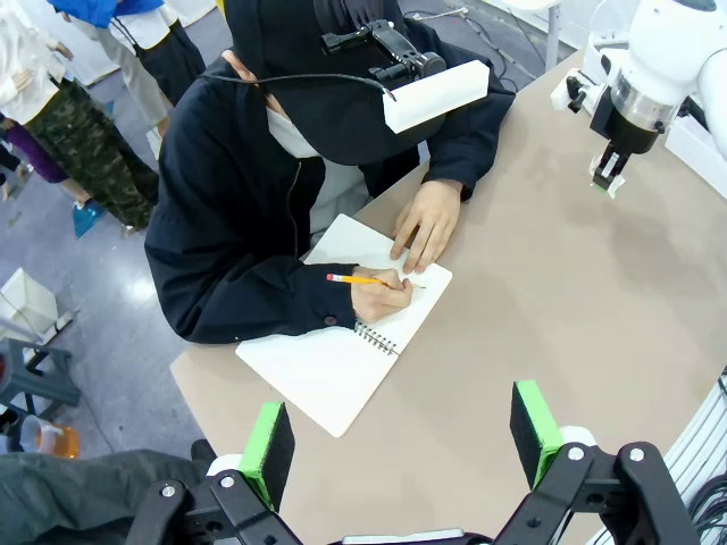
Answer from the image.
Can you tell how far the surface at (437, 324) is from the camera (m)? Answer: 0.561 m.
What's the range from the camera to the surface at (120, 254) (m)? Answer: 1.895 m.
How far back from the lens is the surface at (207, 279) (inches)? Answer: 21.9 in.
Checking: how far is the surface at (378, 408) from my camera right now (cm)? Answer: 53.0 cm.
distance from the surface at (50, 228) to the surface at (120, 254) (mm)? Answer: 858 mm.
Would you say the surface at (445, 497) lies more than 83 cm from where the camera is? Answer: Nope.
